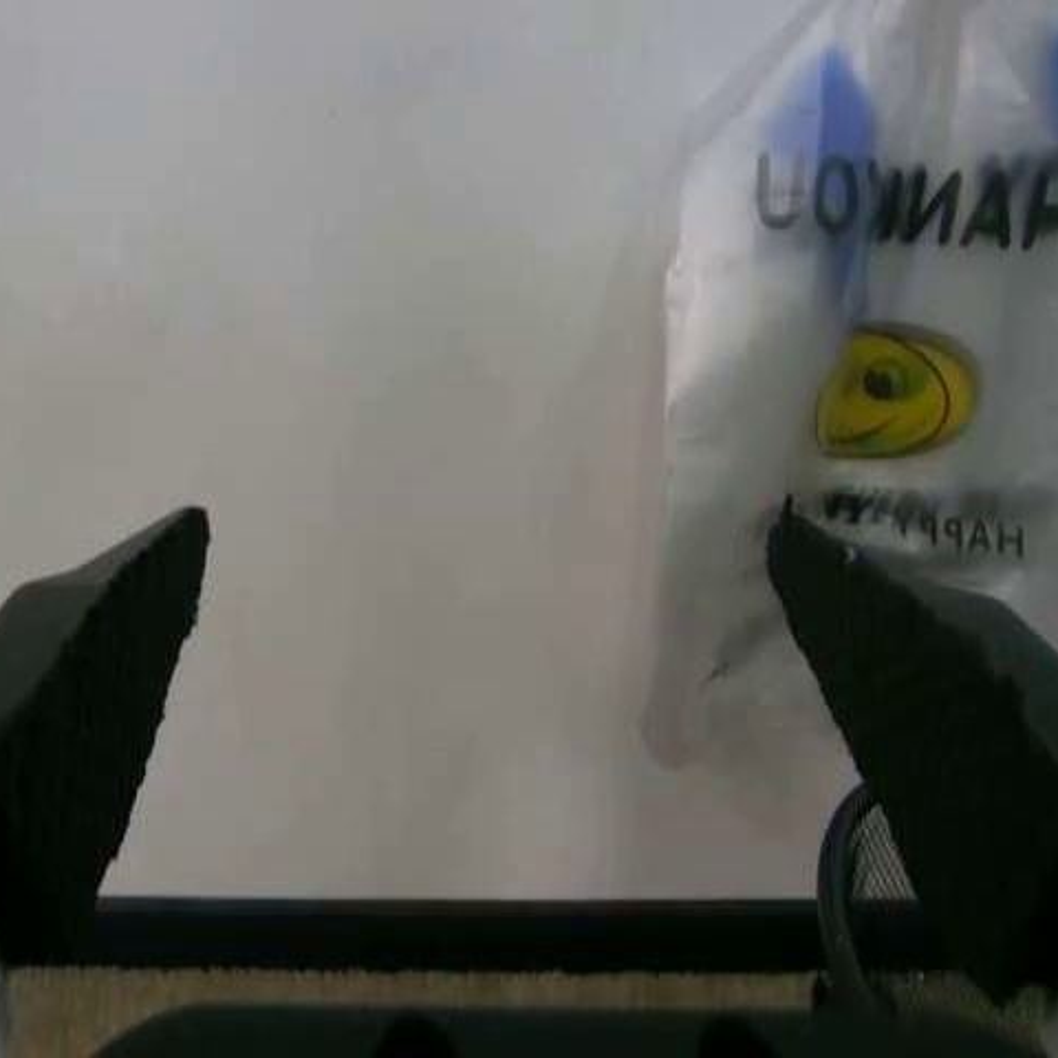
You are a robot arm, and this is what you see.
**What's the span of the yellow emblem along its longest direction?**
9.2 centimeters.

**How much is the distance from the yellow emblem near 898,397 to the smiley bag near 898,309?**
3.9 centimeters.

